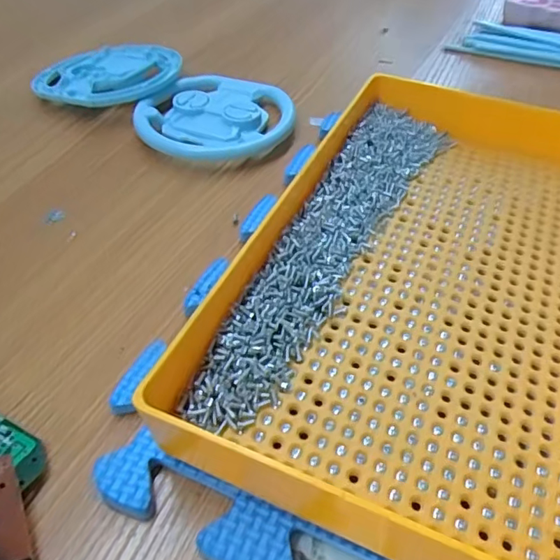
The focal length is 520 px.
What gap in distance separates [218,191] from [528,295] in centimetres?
17.6

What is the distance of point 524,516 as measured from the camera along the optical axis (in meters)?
0.164

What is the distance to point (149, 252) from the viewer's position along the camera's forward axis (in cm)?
27.3

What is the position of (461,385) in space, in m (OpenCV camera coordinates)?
(0.068, 0.040, 0.195)

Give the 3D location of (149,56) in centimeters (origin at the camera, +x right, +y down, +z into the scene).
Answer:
(-9.6, -16.5, 38.3)

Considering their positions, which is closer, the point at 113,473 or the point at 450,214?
the point at 113,473

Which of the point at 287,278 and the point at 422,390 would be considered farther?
the point at 287,278

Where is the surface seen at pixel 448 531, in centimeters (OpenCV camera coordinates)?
(5.2, 7.7, 16.0)

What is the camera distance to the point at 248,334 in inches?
7.93

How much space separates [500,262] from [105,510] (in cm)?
19.5

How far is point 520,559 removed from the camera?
155 mm

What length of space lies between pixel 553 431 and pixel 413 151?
0.553 ft

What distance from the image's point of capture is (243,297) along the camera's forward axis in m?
0.210

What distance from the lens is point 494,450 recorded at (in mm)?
178

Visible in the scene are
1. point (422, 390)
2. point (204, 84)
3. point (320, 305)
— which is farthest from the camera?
point (204, 84)

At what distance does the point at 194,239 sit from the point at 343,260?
3.47 inches

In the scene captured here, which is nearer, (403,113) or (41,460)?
(41,460)

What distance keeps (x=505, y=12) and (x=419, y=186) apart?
0.972 feet

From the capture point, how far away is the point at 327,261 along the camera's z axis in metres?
0.233

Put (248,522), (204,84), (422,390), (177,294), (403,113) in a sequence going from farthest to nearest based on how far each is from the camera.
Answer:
1. (204,84)
2. (403,113)
3. (177,294)
4. (422,390)
5. (248,522)

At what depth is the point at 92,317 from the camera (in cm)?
24.4

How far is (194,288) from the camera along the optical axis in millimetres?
246

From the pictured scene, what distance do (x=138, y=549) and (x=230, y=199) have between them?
18.8 cm
